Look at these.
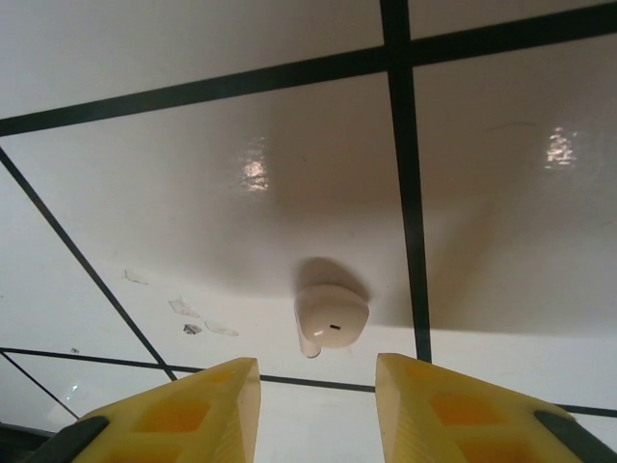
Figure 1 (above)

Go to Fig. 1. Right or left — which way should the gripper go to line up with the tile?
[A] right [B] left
[B]
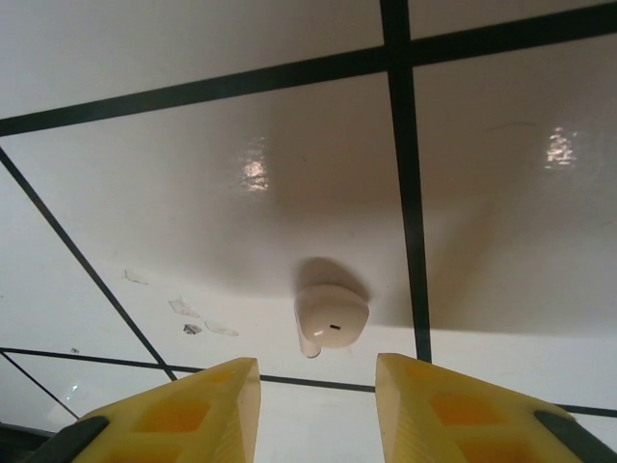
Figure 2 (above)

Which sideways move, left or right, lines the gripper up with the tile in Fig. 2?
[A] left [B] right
[A]
